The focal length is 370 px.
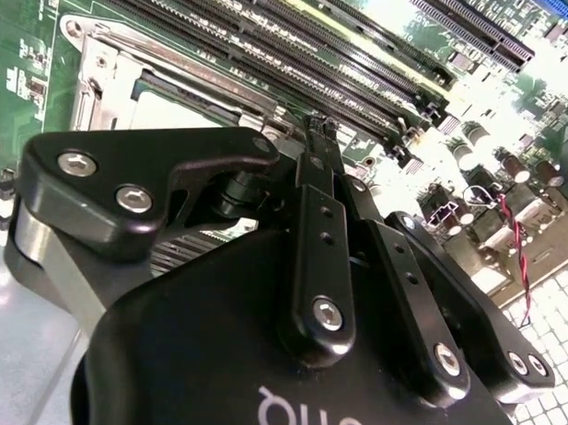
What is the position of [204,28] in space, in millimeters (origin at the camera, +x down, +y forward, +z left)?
(-65, 127, 28)

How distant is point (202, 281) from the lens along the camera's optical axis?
7.1cm

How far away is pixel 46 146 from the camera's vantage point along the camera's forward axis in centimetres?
7.3

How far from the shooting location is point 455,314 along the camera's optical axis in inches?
4.16

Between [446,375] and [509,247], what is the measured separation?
0.129 meters

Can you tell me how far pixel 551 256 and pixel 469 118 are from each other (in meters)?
0.072

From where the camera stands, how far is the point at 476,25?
0.118m

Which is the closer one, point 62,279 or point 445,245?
point 62,279

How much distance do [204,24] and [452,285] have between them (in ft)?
0.390

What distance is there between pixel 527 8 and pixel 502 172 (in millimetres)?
68

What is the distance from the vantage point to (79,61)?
0.451 feet

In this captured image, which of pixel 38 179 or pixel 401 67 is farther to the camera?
pixel 401 67

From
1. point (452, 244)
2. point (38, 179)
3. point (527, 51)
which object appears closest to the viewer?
point (38, 179)

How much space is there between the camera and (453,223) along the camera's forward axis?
17.0 cm

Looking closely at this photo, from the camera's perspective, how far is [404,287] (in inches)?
3.42

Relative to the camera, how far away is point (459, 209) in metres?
0.169

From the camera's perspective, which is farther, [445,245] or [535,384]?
[445,245]

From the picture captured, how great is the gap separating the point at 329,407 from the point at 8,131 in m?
0.173

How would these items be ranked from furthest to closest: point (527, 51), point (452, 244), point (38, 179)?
point (452, 244) → point (527, 51) → point (38, 179)

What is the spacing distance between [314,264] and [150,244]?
0.114 feet

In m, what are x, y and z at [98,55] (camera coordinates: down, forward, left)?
(-0.057, 0.131, 0.067)

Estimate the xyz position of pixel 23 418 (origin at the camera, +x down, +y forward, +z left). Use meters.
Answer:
(0.081, 0.143, 0.103)

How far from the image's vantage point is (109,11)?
0.126 metres
